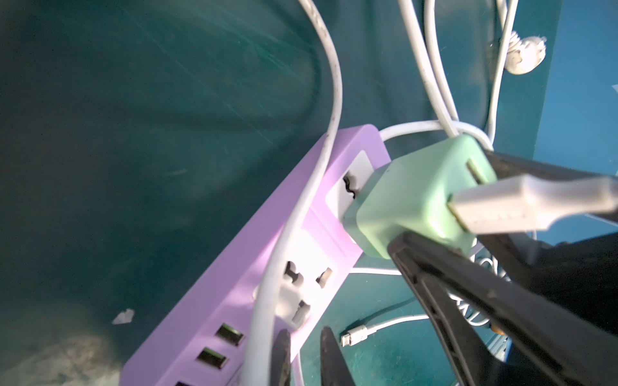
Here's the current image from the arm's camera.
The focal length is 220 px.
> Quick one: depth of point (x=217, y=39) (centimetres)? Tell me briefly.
The range from the camera to point (x=217, y=39) is 9.0 centimetres.
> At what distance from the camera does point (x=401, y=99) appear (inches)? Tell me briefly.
Point (x=401, y=99) appears at a camera distance of 6.3 inches.
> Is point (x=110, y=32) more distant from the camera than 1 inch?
yes
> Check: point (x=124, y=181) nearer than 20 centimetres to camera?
yes
